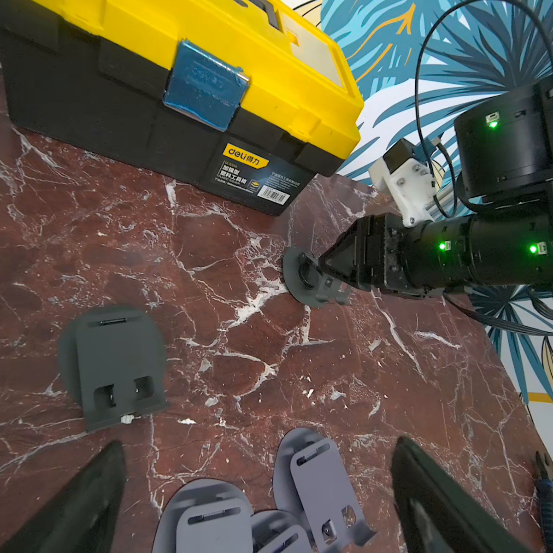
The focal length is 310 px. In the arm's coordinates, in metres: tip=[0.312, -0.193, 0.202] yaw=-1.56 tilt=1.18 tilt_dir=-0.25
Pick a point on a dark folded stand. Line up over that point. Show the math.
Dark folded stand: pixel (112, 363)
Spot straight below the gripper: (121, 491)
Gap right in the image ≈ -0.031 m
Gap up in the image ≈ 0.077 m
Image right, in the arm's axes = (cos(yaw), sin(yaw)) = (cos(-1.56), sin(-1.56)) = (0.011, -1.000)
Image up, in the arm's axes = (-sin(yaw), cos(yaw)) = (1.000, 0.011)
Move = gap right × image right + gap up × image up = -0.031 × (0.011, -1.000) + 0.077 × (1.000, 0.011) = (0.077, 0.032) m
Target = tip + move = (0.312, -0.193) + (0.077, 0.032) = (0.389, -0.161) m
Distance to move = √(0.077² + 0.032²) = 0.083 m
Already lined up (within 0.02 m)? 0.083 ≥ 0.02, so no
